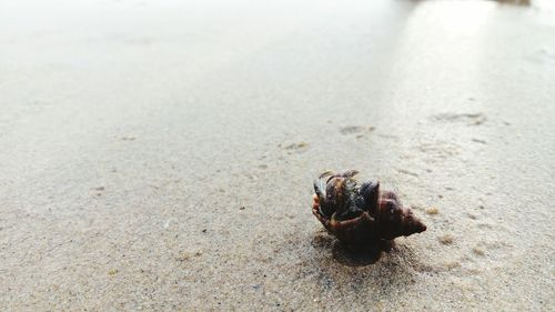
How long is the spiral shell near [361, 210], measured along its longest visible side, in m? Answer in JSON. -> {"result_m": 0.030}
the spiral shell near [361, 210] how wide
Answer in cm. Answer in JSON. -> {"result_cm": 1.8}
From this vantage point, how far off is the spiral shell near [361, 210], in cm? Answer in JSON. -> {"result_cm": 20.2}
